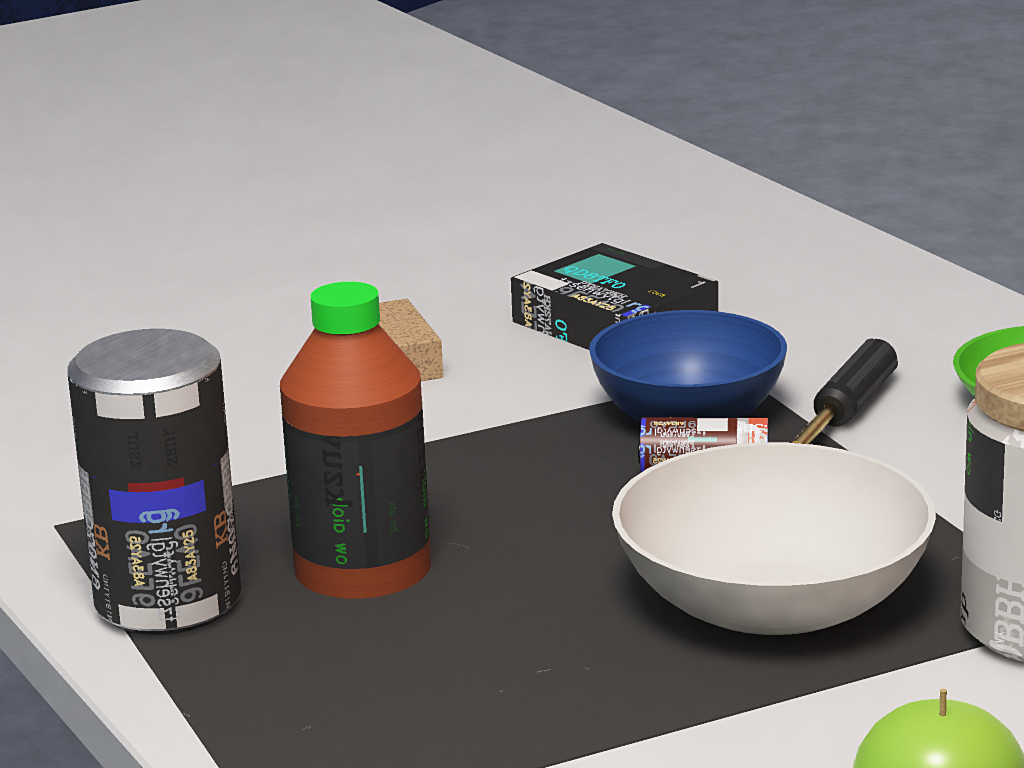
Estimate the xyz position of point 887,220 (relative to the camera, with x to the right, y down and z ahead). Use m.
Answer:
(0.512, -0.223, 3.620)

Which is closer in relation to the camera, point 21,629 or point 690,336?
point 21,629

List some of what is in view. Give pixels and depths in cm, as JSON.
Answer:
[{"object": "bottle", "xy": [355, 452], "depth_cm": 116.5}, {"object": "bowl", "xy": [688, 360], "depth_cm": 139.0}]

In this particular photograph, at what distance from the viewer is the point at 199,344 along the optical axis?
1156 millimetres

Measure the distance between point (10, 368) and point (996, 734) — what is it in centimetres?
68.2

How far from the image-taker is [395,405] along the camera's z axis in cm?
116.5

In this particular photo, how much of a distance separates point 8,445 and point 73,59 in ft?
2.302

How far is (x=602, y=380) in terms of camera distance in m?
1.332

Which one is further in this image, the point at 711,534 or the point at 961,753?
the point at 711,534

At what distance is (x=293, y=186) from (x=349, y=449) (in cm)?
57.9

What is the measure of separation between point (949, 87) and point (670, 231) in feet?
8.645

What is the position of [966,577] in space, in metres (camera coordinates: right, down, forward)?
(0.193, 0.082, 1.128)

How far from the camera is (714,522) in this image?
1215 millimetres

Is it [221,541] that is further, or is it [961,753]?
[221,541]

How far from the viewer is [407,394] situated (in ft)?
3.837

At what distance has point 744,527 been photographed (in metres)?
1.217

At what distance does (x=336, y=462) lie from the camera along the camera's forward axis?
3.831 ft

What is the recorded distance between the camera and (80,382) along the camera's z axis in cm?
113.1
